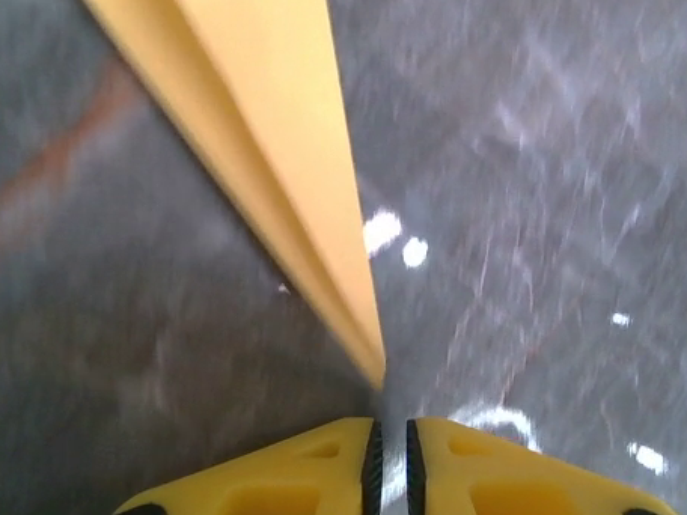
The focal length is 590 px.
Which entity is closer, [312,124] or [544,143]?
[312,124]

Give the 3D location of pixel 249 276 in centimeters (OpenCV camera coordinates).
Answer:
(-1.2, 0.2, 7.9)

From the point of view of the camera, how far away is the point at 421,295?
95mm

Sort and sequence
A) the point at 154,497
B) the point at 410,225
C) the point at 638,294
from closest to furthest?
the point at 154,497, the point at 410,225, the point at 638,294

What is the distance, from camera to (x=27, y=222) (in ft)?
0.214

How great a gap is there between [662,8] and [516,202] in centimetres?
5.3

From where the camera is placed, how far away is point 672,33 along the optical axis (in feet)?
0.377

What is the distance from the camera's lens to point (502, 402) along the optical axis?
0.365ft

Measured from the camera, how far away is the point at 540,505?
0.071 metres

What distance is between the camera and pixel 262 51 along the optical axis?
0.233 ft

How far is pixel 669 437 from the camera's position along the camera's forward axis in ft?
0.485

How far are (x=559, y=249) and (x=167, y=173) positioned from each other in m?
0.074

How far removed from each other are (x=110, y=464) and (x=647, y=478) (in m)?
0.130

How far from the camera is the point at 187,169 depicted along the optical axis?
0.237 feet

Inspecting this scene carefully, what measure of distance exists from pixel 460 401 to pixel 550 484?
0.036 metres

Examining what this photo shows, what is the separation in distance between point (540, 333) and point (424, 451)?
4.5 centimetres

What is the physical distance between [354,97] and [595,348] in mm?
79

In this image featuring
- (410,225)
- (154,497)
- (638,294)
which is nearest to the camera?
(154,497)

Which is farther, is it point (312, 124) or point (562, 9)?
point (562, 9)

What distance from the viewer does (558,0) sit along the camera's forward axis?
0.097 metres

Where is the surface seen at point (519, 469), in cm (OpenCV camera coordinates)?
(2.1, 2.6, 7.2)

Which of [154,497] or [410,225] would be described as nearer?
[154,497]

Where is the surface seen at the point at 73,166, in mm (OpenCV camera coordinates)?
(-29, -10, 66)
